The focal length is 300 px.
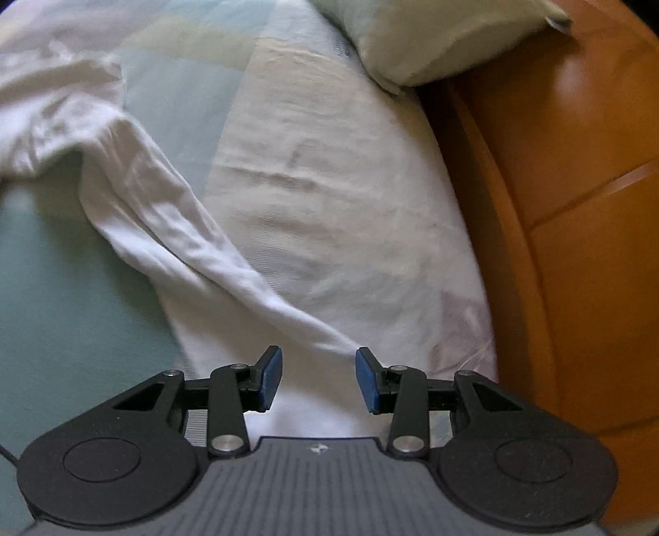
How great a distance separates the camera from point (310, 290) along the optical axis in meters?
0.21

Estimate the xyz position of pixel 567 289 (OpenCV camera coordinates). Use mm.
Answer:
(283, 10, 263)

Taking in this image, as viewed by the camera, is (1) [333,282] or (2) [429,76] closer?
(1) [333,282]

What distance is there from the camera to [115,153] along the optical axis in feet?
0.55

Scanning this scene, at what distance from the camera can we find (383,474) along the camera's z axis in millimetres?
47

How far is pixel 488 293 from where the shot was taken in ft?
1.11

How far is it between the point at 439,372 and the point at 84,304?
0.874ft

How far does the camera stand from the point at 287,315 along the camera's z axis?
0.18 meters

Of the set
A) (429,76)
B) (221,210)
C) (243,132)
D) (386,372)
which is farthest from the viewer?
(429,76)

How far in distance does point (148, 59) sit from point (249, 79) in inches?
4.59

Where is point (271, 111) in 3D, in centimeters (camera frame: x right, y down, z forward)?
(-4.6, -16.7, 26.7)

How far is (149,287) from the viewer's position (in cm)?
16.3

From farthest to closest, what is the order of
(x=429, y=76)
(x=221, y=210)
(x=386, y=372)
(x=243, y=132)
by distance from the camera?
(x=429, y=76) > (x=243, y=132) > (x=221, y=210) > (x=386, y=372)

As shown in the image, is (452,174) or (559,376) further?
(452,174)

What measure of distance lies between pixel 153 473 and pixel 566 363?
0.37m

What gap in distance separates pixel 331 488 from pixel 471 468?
0.03 m

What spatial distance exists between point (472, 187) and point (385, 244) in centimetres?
22.6

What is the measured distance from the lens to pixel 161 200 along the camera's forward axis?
0.18m

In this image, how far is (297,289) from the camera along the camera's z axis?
0.20 metres

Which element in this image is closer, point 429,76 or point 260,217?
point 260,217

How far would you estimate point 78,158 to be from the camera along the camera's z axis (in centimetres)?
16.2

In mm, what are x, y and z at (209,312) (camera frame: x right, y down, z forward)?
(-64, 19, 173)

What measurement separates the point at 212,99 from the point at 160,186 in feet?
0.39
